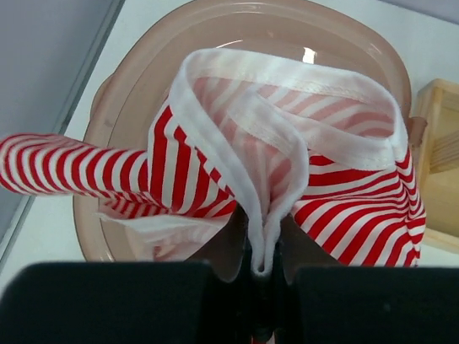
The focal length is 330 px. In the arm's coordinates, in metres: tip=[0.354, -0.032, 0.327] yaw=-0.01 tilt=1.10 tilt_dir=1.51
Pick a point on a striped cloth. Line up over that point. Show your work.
Striped cloth: at (268, 134)
Where the gripper would land: (267, 205)
Offset right in the image ≈ -0.002 m
Offset up in the image ≈ 0.023 m
Image right, in the arm's axes = (cos(yaw), sin(yaw)) = (cos(-0.01), sin(-0.01)) = (1.000, -0.010)
Image up, in the arm's axes = (-sin(yaw), cos(yaw)) = (0.010, 1.000)
Move = offset right × image right + offset up × image up = -0.002 × (1.000, -0.010) + 0.023 × (0.010, 1.000) = (-0.002, 0.023) m
Goal = tip + move = (0.354, -0.032) + (-0.002, 0.023) = (0.352, -0.009) m
Length of the move = √((-0.002)² + 0.023²) = 0.023 m
Lined up before moving (within 0.02 m)? 0.023 ≥ 0.02, so no
